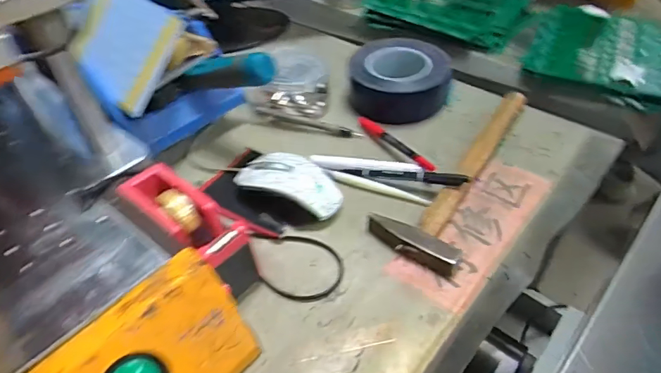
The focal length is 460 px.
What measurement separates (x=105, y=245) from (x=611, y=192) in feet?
4.771

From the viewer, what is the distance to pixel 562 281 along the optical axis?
1.273 m

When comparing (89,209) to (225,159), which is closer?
(89,209)

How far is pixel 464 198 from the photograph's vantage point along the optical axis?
49.4 cm

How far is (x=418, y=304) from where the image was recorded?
40.2 centimetres

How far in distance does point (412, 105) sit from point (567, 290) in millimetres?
941

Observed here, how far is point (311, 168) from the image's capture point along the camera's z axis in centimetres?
47.8

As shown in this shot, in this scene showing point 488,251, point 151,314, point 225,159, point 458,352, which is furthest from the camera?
point 225,159

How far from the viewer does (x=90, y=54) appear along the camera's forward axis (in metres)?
0.505

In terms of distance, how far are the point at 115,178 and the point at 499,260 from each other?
14.06 inches

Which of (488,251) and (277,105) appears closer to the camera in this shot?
(488,251)

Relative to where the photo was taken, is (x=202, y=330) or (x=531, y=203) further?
(x=531, y=203)

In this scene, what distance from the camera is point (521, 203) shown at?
1.602ft

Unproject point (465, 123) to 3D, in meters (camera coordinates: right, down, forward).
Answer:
(0.172, -0.081, 0.584)

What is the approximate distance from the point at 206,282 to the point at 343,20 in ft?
2.013

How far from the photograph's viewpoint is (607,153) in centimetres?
52.2

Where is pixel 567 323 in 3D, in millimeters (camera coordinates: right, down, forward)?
(271, 157, 519)

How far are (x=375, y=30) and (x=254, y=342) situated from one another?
0.598 meters

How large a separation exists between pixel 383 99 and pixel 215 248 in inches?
12.49

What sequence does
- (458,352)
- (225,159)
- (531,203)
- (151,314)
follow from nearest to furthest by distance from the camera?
1. (151,314)
2. (458,352)
3. (531,203)
4. (225,159)

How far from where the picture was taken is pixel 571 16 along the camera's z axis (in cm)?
74.7

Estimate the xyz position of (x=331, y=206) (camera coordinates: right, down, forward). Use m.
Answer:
(0.001, 0.020, 0.464)

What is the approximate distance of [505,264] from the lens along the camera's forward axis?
16.89 inches
